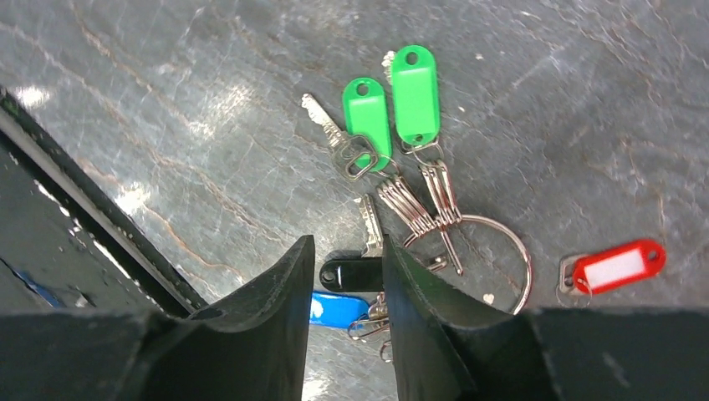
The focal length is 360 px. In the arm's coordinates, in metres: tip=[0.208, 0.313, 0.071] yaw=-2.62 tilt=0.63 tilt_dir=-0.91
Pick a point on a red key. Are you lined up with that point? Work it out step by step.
Red key: at (631, 262)
Where the gripper would land if lowered straight down: (358, 207)
Error right in the image ≈ 0.150 m
Error up in the image ≈ -0.028 m
Image right, in the arm's axes = (cos(yaw), sin(yaw)) = (cos(-2.62), sin(-2.62)) = (-0.867, -0.498)
Image up, in the arm's axes = (-sin(yaw), cos(yaw)) = (0.498, -0.867)
Move = error right × image right + error up × image up = 0.150 × (-0.867, -0.498) + (-0.028) × (0.498, -0.867) = (-0.144, -0.050) m
Target = tip + move = (0.208, 0.313) + (-0.144, -0.050) = (0.064, 0.263) m
Distance to move = √((-0.144)² + (-0.050)²) = 0.152 m
Lined up (within 0.02 m)? 0.152 ≥ 0.02, so no
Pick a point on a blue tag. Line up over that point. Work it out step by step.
Blue tag: at (338, 309)
Where the gripper would land if lowered straight down: (358, 207)
Error right in the image ≈ -0.013 m
Error up in the image ≈ -0.066 m
Image right, in the arm's axes = (cos(yaw), sin(yaw)) = (cos(-2.62), sin(-2.62)) = (-0.867, -0.498)
Image up, in the arm's axes = (-sin(yaw), cos(yaw)) = (0.498, -0.867)
Move = error right × image right + error up × image up = -0.013 × (-0.867, -0.498) + (-0.066) × (0.498, -0.867) = (-0.022, 0.064) m
Target = tip + move = (0.208, 0.313) + (-0.022, 0.064) = (0.186, 0.377) m
Distance to move = √((-0.022)² + 0.064²) = 0.068 m
Lined up before moving (within 0.02 m)? 0.068 ≥ 0.02, so no
